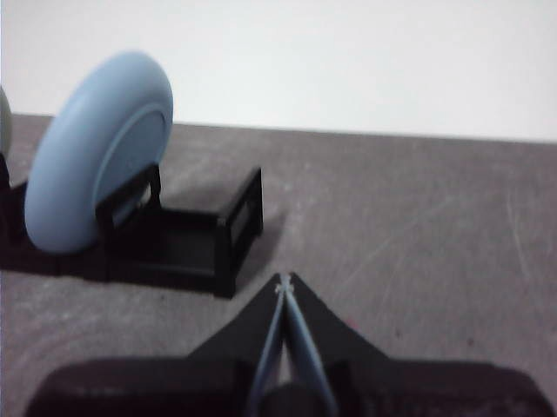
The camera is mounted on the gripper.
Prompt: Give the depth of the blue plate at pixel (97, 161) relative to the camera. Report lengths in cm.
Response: 29.5

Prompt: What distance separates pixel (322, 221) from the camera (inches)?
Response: 18.2

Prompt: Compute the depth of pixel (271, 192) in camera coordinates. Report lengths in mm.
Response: 530

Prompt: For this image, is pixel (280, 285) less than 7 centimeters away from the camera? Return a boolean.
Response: false

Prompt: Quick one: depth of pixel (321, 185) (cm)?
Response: 55.0

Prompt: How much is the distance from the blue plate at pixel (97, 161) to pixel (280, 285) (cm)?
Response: 23.3

